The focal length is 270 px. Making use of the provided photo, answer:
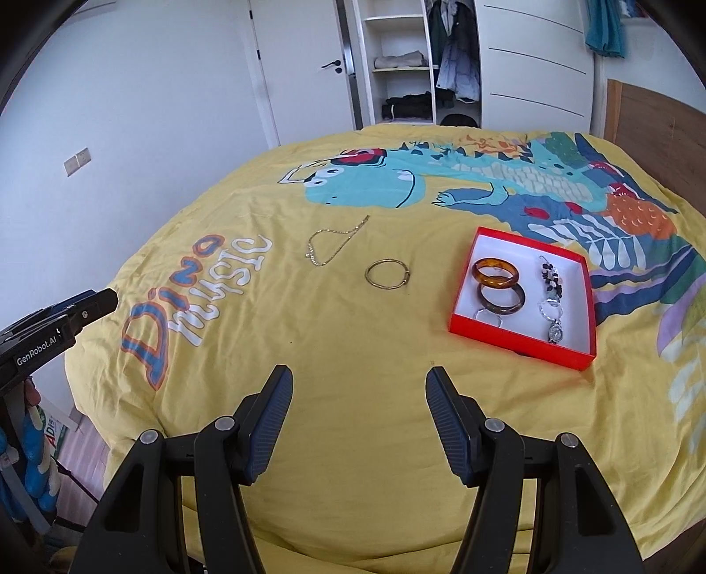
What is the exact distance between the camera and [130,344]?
0.374 meters

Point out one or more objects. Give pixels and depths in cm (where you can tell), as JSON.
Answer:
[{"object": "gold bangle", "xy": [386, 275]}, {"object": "gold chain", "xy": [333, 246]}, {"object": "amber bangle", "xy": [495, 273]}, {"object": "dark brown bangle", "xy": [501, 300]}, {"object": "red box", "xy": [464, 279], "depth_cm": 36.4}, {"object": "small watch", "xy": [557, 330], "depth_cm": 29.7}]

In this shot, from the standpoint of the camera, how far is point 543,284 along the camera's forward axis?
0.361m

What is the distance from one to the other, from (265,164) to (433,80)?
3.617 ft

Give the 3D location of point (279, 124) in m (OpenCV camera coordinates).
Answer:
(-0.727, -1.612, 2.026)

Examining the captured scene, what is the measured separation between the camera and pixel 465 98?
3.794 feet

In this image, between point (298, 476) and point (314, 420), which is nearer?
point (298, 476)

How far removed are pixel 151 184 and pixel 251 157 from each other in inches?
42.04

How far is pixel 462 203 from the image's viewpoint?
54.2cm

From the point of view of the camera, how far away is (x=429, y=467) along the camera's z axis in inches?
8.85

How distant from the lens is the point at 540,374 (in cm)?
26.7

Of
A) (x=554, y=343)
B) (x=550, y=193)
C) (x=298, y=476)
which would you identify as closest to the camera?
(x=298, y=476)

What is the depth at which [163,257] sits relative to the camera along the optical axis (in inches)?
23.40

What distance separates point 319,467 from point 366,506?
0.208 ft

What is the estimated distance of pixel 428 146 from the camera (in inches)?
32.52

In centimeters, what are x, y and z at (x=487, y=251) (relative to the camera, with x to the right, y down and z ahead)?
(21.9, -8.6, 42.6)

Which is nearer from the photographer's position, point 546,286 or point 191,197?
point 546,286

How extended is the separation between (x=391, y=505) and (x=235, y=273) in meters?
0.455
